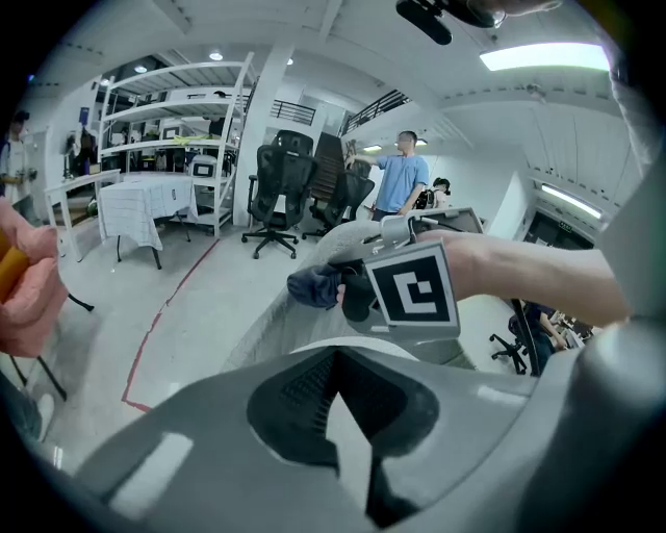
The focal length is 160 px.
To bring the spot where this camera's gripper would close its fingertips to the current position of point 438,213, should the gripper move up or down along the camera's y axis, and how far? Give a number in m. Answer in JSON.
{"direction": "up", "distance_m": 0.109}

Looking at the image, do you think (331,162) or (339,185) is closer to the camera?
(339,185)

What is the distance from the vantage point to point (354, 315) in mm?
192

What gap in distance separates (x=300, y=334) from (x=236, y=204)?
7.075 ft

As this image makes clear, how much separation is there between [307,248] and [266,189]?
0.873 meters

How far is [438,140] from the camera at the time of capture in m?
2.720

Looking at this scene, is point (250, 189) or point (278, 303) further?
point (250, 189)

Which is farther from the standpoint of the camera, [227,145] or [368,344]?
[227,145]

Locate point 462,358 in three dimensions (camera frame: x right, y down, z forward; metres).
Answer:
(0.291, 0.206, 0.272)

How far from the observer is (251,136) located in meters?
1.439

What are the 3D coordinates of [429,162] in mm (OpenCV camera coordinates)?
(2269, -2550, 3053)

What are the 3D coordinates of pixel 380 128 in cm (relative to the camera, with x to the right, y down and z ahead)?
(128.7, -399.0, 352.6)

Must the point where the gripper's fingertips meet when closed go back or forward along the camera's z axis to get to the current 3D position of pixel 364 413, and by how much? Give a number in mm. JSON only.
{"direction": "back", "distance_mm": 32}

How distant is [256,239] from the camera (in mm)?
1709

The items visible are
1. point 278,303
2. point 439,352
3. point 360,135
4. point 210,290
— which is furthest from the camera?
point 360,135

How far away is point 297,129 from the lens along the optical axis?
330.7cm

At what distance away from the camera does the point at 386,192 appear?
1408 mm

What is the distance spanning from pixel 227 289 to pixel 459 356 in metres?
1.294

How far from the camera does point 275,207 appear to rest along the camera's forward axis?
125.7 cm

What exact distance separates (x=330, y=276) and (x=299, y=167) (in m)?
1.233

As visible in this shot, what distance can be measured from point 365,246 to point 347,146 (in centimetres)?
628.7

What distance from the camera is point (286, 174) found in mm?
1114

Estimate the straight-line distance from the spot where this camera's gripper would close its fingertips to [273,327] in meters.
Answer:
0.145

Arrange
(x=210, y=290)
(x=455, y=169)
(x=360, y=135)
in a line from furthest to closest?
(x=360, y=135) > (x=455, y=169) > (x=210, y=290)

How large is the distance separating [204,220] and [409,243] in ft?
6.711

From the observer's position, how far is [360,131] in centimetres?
401.0

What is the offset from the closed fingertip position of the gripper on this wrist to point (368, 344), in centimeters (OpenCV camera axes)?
(7.6, 13.6, 25.7)
